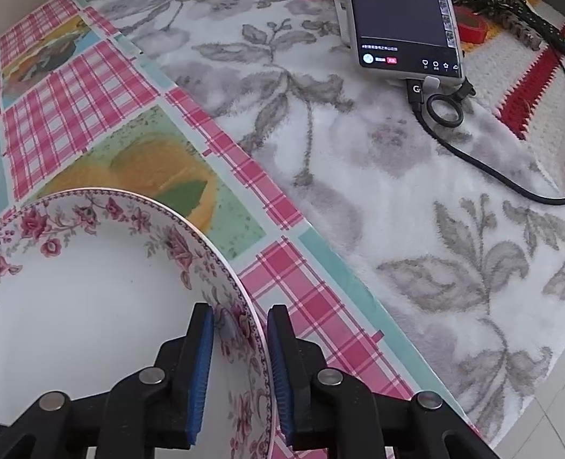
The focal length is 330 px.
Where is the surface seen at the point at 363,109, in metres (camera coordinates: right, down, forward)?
(0.049, -0.070, 0.182)

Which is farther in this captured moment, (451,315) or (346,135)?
(346,135)

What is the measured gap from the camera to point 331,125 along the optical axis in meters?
0.177

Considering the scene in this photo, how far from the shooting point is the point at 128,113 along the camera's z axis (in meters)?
0.189

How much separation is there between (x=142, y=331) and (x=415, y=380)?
0.390ft

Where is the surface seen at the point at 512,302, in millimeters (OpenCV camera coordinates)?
(117, 36, 134)

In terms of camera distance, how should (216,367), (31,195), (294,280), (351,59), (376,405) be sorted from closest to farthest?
(376,405) < (216,367) < (294,280) < (31,195) < (351,59)

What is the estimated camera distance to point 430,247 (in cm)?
14.7

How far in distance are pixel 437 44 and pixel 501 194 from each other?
10.0cm

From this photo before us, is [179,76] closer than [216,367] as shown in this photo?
No

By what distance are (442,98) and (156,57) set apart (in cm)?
20.6

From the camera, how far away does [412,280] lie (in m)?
0.141

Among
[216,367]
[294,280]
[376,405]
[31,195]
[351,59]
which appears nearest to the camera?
[376,405]

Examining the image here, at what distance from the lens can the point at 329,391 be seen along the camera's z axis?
0.243ft

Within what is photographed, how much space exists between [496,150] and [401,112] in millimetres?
66

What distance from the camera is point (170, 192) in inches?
6.41

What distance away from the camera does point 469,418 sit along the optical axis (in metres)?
0.113

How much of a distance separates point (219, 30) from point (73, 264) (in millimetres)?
203

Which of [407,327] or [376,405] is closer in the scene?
[376,405]

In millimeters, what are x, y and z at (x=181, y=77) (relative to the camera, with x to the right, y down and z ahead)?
(-66, -104, 200)

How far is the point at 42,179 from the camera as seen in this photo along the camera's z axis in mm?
171

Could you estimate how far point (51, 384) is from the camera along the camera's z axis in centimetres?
11.8

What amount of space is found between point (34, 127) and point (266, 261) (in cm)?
21.1
